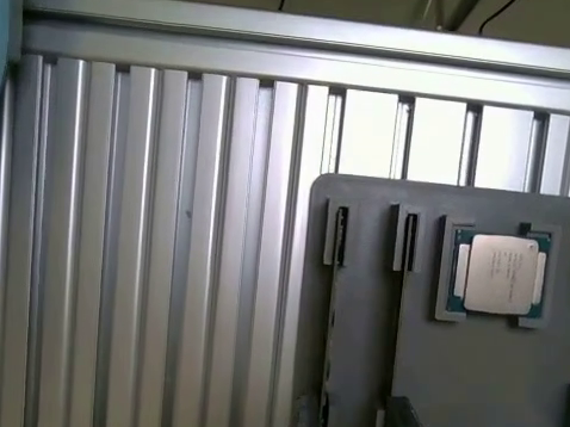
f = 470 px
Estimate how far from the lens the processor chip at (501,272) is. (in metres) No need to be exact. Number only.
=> 0.25
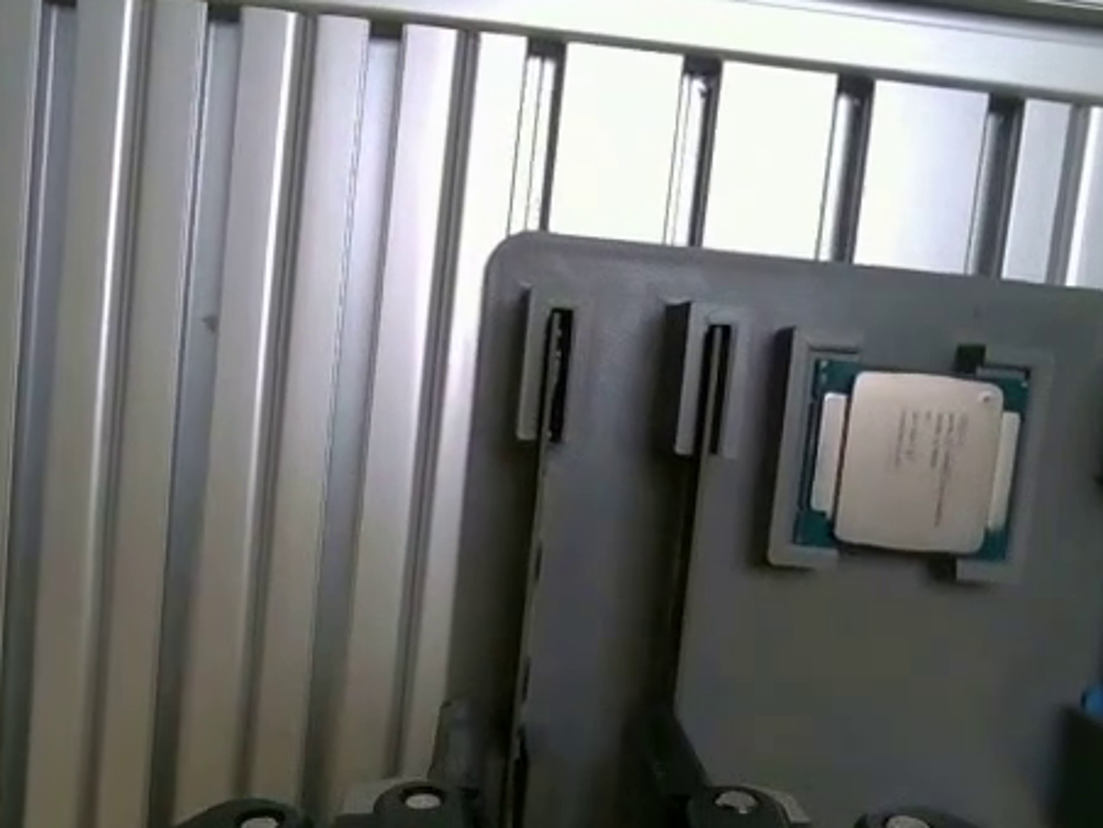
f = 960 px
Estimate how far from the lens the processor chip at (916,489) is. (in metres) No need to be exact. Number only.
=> 0.23
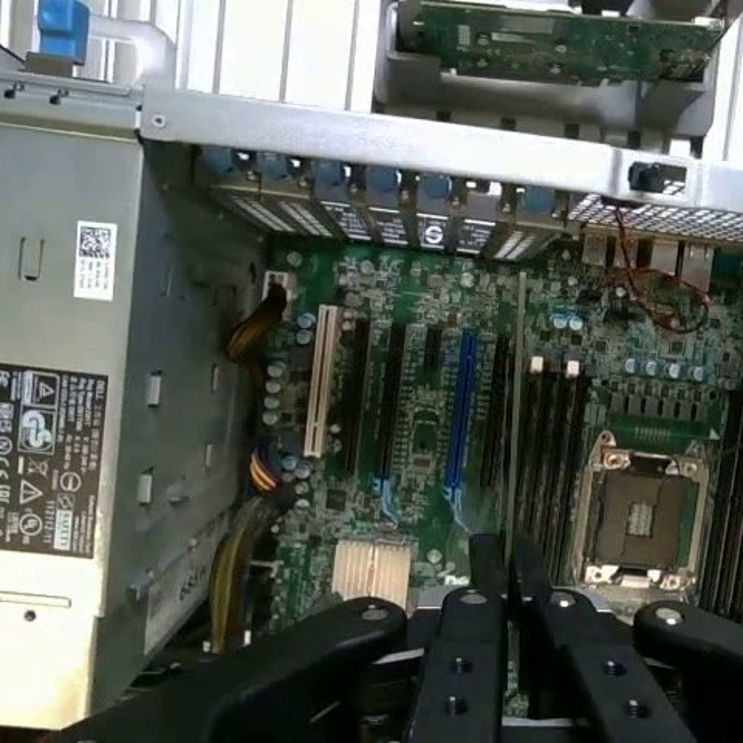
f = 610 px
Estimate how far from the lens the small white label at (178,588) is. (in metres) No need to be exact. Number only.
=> 0.29
